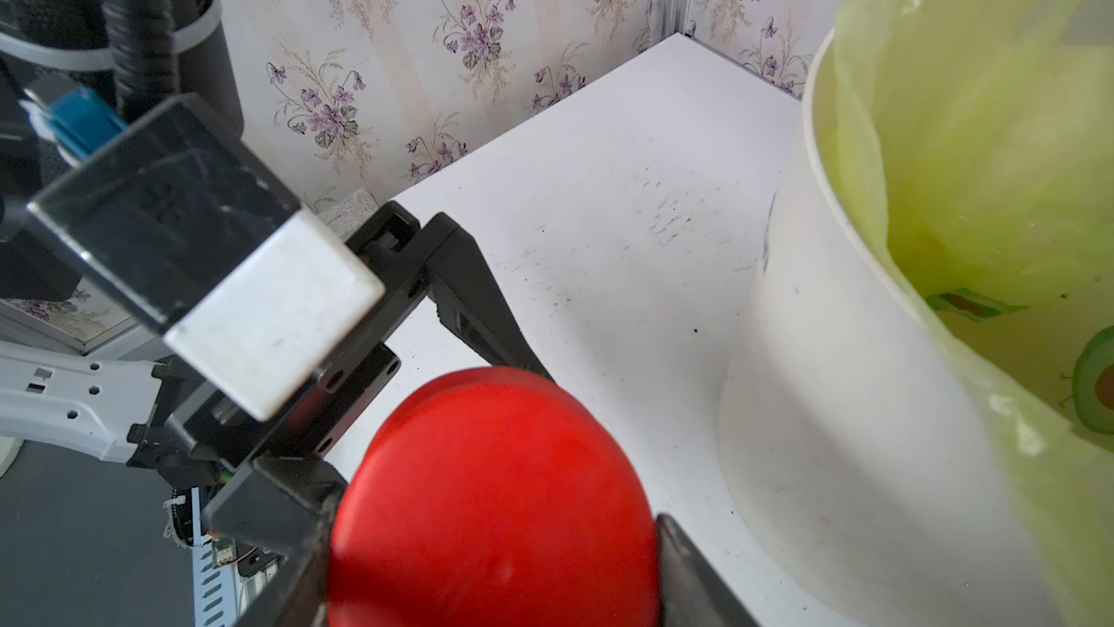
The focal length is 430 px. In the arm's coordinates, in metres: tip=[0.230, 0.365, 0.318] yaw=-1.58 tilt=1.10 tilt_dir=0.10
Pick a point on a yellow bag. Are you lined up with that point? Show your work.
Yellow bag: pixel (966, 146)
Where the gripper would land if it went straight down: (502, 539)
Gap right in the image ≈ 0.238 m
Gap up in the image ≈ 0.185 m
Image right, in the arm's axes = (cos(yaw), sin(yaw)) = (cos(-1.58), sin(-1.58)) = (-0.009, -1.000)
Image up, in the arm's axes = (-sin(yaw), cos(yaw)) = (1.000, -0.009)
Move = gap right · image right + gap up · image up = 0.238 · (-0.009, -1.000) + 0.185 · (1.000, -0.009) = (0.183, -0.240) m
New position = tip + move = (0.230, 0.365) + (0.183, -0.240) = (0.413, 0.125) m
Distance to move = √(0.183² + (-0.240)²) = 0.302 m
Lined up (within 0.02 m)? 0.302 ≥ 0.02, so no
